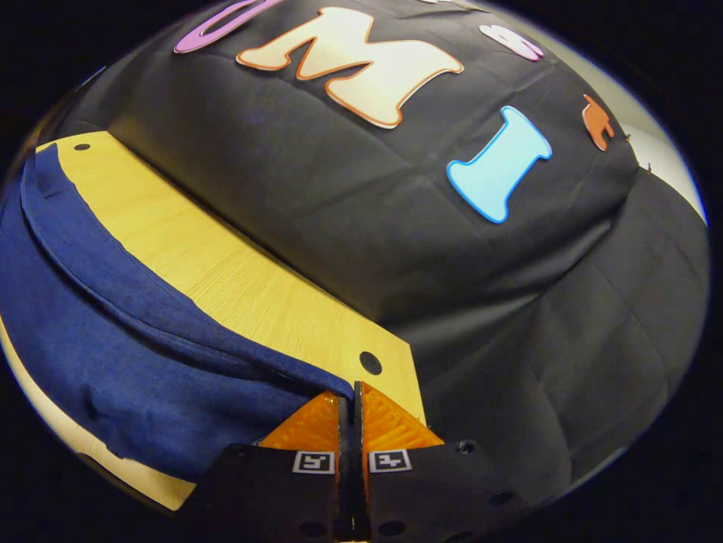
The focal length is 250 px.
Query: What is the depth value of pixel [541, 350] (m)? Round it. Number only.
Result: 0.49
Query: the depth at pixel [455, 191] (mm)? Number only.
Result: 351
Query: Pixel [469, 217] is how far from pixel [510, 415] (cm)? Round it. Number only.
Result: 58
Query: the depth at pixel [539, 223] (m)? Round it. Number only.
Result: 0.41
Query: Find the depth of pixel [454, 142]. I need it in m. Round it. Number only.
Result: 0.31
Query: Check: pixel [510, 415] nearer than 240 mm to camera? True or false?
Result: False
